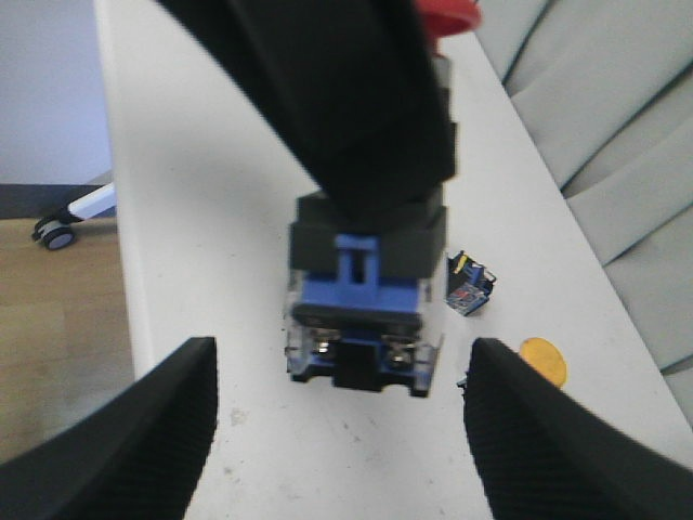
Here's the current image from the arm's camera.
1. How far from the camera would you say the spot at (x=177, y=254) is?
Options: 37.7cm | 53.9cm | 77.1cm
37.7cm
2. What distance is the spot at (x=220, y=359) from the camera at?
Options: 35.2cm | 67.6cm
35.2cm
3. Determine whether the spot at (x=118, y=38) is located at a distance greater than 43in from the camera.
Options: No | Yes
No
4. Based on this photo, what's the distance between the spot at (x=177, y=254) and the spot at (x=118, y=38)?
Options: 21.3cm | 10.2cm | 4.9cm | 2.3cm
21.3cm
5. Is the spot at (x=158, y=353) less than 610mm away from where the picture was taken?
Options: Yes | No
Yes
